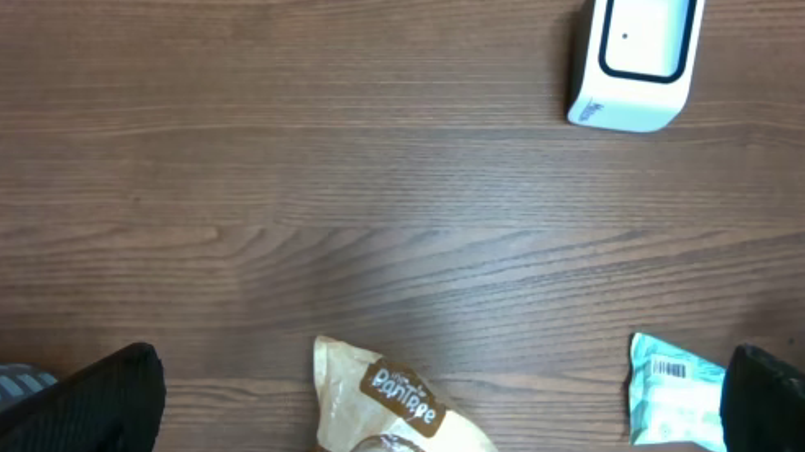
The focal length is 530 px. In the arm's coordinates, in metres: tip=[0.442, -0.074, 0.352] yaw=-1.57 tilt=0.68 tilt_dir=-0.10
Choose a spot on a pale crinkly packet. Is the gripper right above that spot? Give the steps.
Pale crinkly packet: at (394, 433)
Where the gripper would land: (395, 321)
Offset right in the image ≈ 0.001 m
Offset up in the image ≈ -0.077 m
Image right, in the arm's axes = (cos(yaw), sin(yaw)) = (cos(-1.57), sin(-1.57)) = (0.001, -1.000)
Image up, in the arm's axes = (-sin(yaw), cos(yaw)) = (1.000, 0.001)
Move = offset right × image right + offset up × image up = 0.001 × (0.001, -1.000) + (-0.077) × (1.000, 0.001) = (-0.077, -0.001) m
New position = tip + move = (0.442, -0.074) + (-0.077, -0.001) = (0.365, -0.075) m
Length of the move = √((-0.077)² + (-0.001)²) = 0.077 m
Lined up (within 0.02 m)? 0.077 ≥ 0.02, so no
